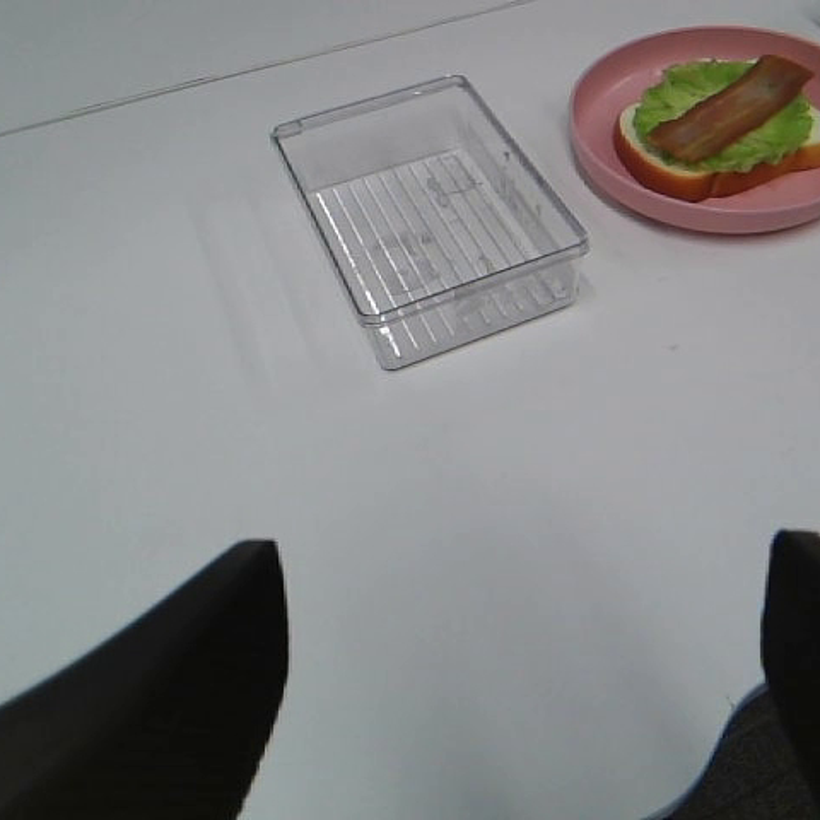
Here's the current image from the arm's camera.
Please check if the sandwich at (x=723, y=127)'s width goes beyond 200 millimeters. (yes/no)
=> no
Any idea how far the lettuce leaf at (x=689, y=84) is from the sandwich at (x=723, y=127)? (Unit: mm) Just the number.
=> 56
Please tell me the depth of the lettuce leaf as seen from the camera. (Unit: mm) Just the number.
=> 584
Looking at this photo, what's the depth of the sandwich at (x=723, y=127)? (Unit: mm) Just the number.
=> 547
